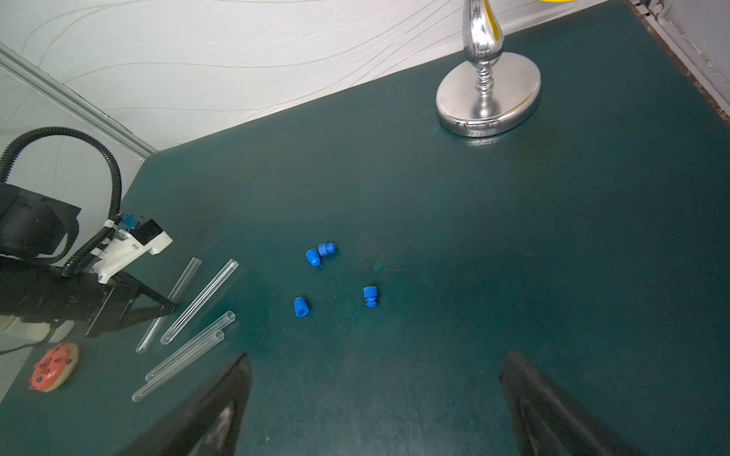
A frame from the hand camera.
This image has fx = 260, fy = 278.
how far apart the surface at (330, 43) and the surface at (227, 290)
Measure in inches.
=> 18.0
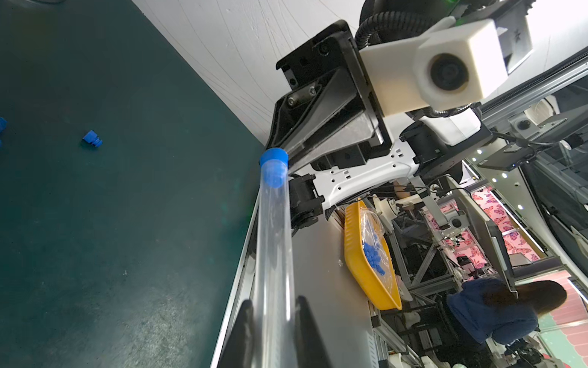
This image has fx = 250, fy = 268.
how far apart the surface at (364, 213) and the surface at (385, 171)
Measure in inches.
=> 19.4
